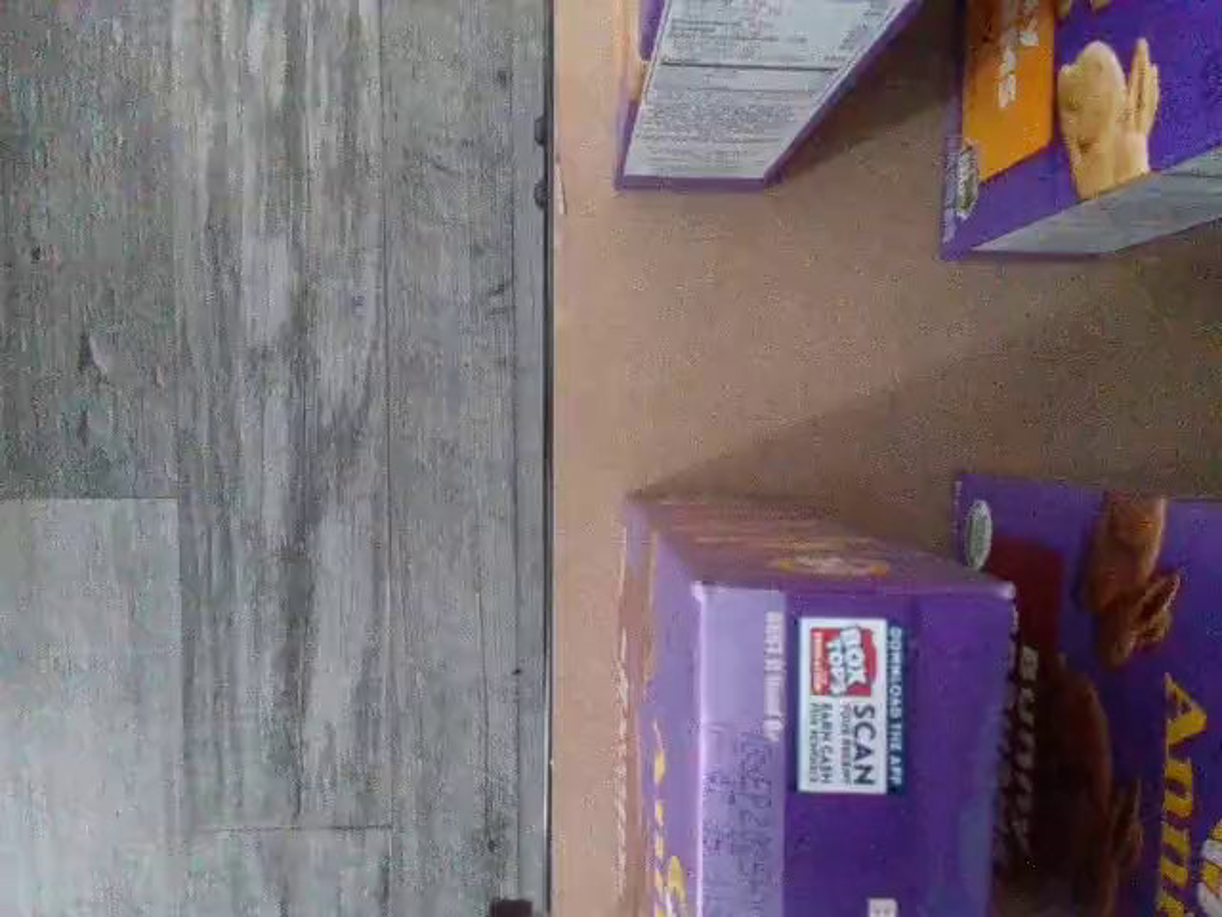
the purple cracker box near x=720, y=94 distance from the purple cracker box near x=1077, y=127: 8.6cm
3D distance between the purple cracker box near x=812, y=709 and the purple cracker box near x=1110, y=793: 12.7cm
